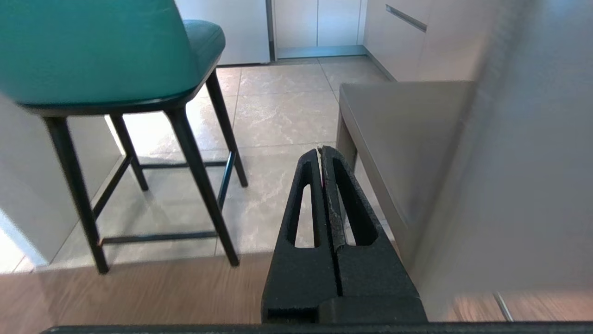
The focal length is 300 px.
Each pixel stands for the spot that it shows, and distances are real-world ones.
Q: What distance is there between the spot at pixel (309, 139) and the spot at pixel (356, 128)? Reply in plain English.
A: Straight line: 1.02m.
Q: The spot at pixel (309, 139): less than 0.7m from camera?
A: no
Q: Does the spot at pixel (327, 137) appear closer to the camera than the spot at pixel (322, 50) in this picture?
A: yes
